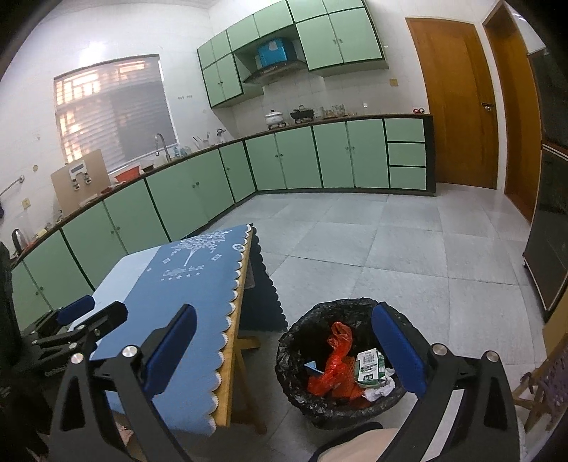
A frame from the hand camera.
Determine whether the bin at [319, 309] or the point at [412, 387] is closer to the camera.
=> The point at [412, 387].
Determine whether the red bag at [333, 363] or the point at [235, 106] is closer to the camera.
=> The red bag at [333, 363].
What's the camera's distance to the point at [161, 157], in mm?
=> 2070 mm.
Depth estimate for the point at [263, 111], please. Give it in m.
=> 2.699 m.
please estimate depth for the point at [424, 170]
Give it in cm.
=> 163.7 cm.
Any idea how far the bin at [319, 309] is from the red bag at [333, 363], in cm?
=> 15.6 cm.
